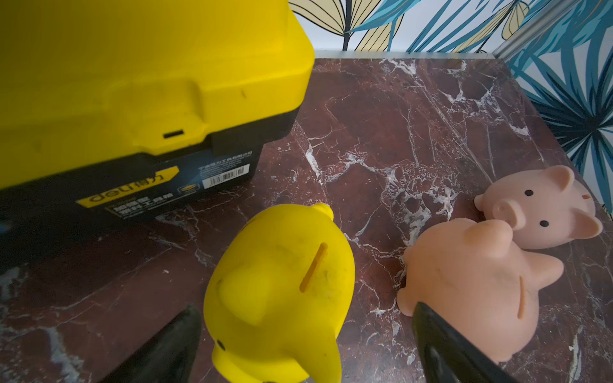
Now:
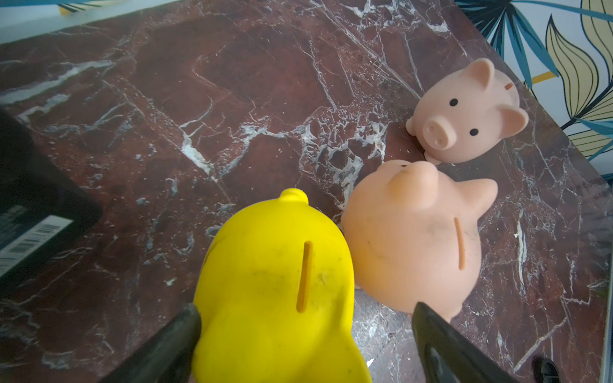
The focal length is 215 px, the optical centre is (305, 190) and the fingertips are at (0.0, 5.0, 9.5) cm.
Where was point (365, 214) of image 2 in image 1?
[439, 246]
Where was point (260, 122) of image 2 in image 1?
[360, 155]
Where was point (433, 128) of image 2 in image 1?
[504, 208]
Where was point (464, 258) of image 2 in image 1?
[523, 310]
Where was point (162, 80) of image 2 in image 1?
[305, 105]
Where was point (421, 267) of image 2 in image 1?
[482, 303]
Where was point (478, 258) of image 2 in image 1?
[535, 318]
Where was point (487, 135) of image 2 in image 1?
[557, 231]
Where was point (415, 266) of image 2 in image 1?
[477, 301]
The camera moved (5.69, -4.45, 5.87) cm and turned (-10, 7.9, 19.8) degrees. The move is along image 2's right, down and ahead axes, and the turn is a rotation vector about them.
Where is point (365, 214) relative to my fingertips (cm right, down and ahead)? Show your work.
In image 1: (439, 246)
Lens distortion: small
With the camera's turn undone = (439, 246) rotated by (10, -7.9, -19.8) degrees = (404, 166)
Disparity in y = 166 - 214 = -48 px
Pixels from centre = 166 - 190 = -24 px
Depth = (focal length × move down - pixels from centre × move ahead) / disparity = (215 × (-4.45) - (-24) × 5.87) / (-48) = (-956.75 - (-140.88)) / (-48) = -815.87 / (-48) = 17.0 cm
Right of the camera ≈ 4.8 cm
Down from the camera ≈ 1.7 cm
Offset = (right, down, depth) - fingertips = (4.8, 1.7, 17.0) - (0.0, 5.0, 9.5) = (4.8, -3.3, 7.5) cm
Between the fingers? no
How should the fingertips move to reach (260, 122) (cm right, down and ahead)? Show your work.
In image 1: (360, 155)
Lens distortion: small
With the camera's turn undone = (360, 155) rotated by (10, -7.9, -19.8) degrees = (310, 105)
Disparity in x = 310 - 260 = 50 px
Pixels from centre = 310 - 305 = 5 px
Depth = (focal length × move right - pixels from centre × move ahead) / disparity = (215 × 5.69 - 5 × 5.87) / 50 = (1223.35 - 29.35) / 50 = 1194 / 50 = 23.9 cm
Right of the camera ≈ -5.0 cm
Down from the camera ≈ -7.1 cm
Offset = (right, down, depth) - fingertips = (-5.0, -7.1, 23.9) - (0.0, 5.0, 9.5) = (-5.0, -12.1, 14.4) cm
Between the fingers? no
